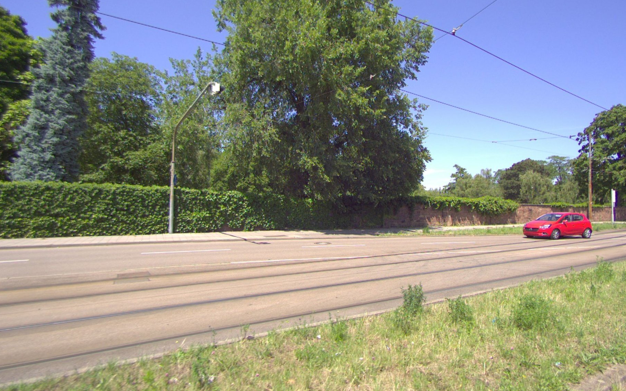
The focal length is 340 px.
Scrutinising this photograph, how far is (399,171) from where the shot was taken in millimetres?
24133

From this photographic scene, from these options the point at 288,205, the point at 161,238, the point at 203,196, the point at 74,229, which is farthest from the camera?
the point at 288,205

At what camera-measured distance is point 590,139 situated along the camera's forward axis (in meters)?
48.2

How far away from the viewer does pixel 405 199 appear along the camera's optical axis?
26.9 m

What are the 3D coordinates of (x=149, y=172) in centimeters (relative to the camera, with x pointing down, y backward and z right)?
(-150, -2279, -1089)

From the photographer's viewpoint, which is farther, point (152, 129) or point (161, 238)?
point (152, 129)

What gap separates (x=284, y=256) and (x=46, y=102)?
15086 mm

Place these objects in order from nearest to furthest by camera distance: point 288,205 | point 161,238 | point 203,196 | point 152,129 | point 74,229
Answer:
point 161,238 < point 74,229 < point 203,196 < point 288,205 < point 152,129

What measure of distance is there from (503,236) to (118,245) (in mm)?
18470

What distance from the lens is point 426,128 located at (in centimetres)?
2598

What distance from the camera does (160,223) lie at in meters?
18.0

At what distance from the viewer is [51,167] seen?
16.9 meters

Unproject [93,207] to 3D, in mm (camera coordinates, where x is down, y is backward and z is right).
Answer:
(564, -16510, -10571)

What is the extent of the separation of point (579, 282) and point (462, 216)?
26455 millimetres

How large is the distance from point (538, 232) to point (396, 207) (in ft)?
31.5

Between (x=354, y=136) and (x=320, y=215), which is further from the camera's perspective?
(x=320, y=215)

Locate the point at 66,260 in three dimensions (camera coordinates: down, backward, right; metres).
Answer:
(1.74, -9.48, -6.82)

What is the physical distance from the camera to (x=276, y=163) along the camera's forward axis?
1940cm

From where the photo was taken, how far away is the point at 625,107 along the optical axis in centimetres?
4712

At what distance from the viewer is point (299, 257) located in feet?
34.1

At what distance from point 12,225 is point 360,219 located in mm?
19314

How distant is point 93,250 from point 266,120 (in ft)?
36.7

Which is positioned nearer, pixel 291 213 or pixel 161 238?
pixel 161 238
